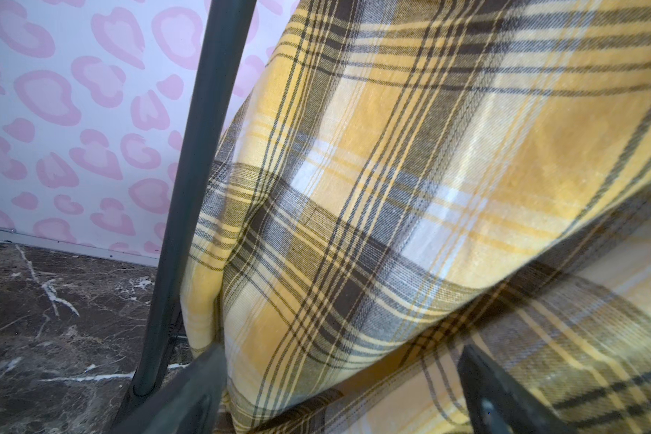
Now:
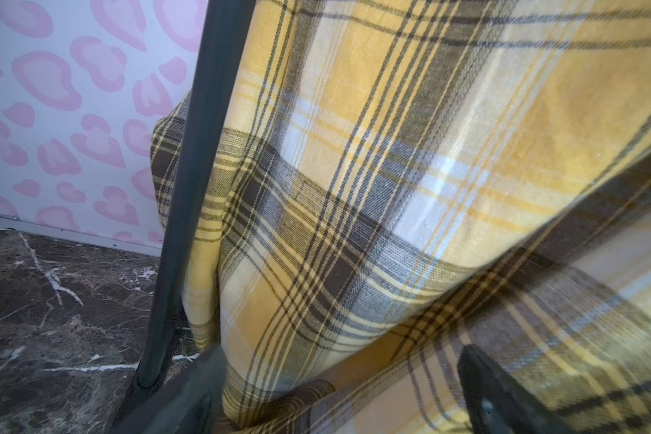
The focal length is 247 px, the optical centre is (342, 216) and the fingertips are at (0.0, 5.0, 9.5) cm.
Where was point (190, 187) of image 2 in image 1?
[186, 202]
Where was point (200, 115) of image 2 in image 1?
[196, 135]
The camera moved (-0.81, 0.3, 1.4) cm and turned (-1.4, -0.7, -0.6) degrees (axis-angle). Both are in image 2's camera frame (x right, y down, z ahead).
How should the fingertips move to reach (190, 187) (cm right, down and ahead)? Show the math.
Match in image 1: (186, 202)
Lens distortion: small
Corrected for the turn = (186, 202) rotated by (1.4, 0.7, 0.6) degrees = (190, 194)
Parallax in y = 194 - 187 = 7 px, too small to triangulate
Estimated depth ~ 18.6 cm
Right of the camera ~ -11.4 cm
Down from the camera ~ -2.0 cm
Offset = (right, down, depth) - fingertips = (-11.4, -2.0, 18.6) - (0.0, 5.0, 9.5) = (-11.4, -7.0, 9.1) cm
If I closed now, would that point be between the fingertips? no
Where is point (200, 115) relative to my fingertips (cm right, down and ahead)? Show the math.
Match in image 1: (196, 135)
Lens distortion: small
Corrected for the turn = (196, 135) rotated by (1.4, 0.7, 0.6) degrees = (200, 127)
Parallax in y = 127 - 115 = 12 px
Pixels from centre = 127 - 216 = -89 px
Depth = (focal length * move down - pixels from centre * move ahead) / parallax = (247 * 0.3 - (-89) * 1.4) / 12 = (74.1 - (-124.6)) / 12 = 198.7 / 12 = 16.6 cm
Right of the camera ~ -9.5 cm
Down from the camera ~ -6.4 cm
Offset = (right, down, depth) - fingertips = (-9.5, -6.4, 16.6) - (0.0, 5.0, 9.5) = (-9.5, -11.4, 7.1) cm
If I closed now, would that point be between the fingertips? no
